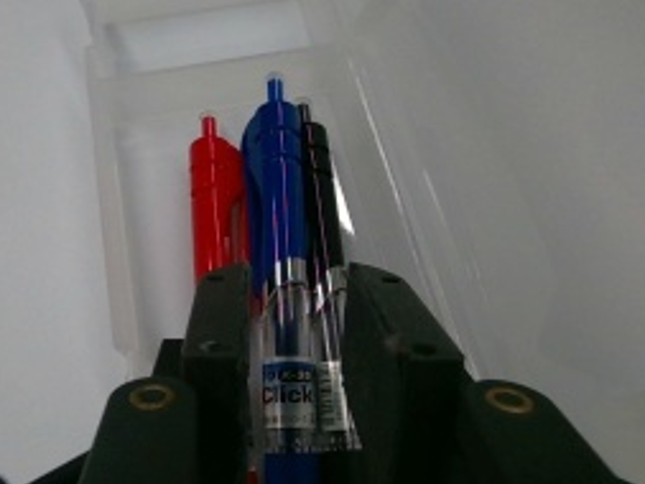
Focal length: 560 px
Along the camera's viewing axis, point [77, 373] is five inches out.
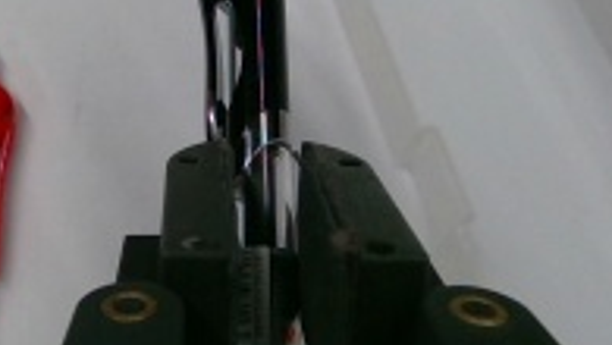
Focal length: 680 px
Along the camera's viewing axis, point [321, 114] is seven inches out.
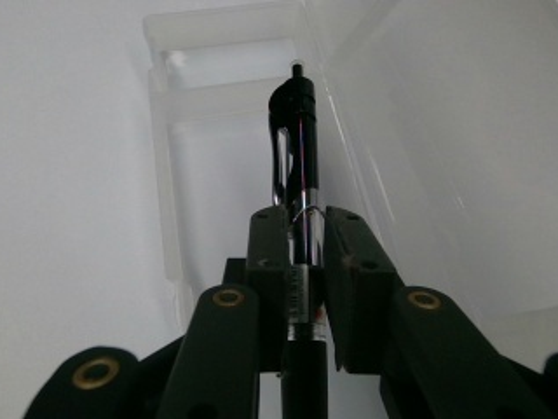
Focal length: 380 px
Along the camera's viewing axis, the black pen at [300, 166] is four inches out.
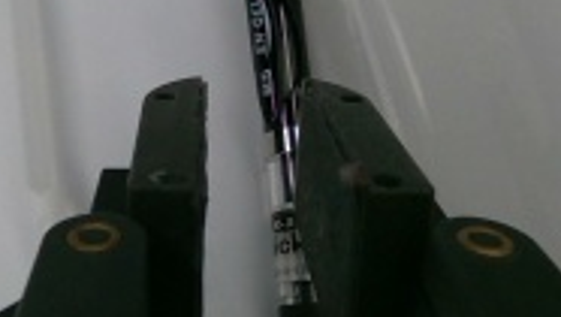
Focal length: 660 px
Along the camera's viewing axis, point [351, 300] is three inches out.
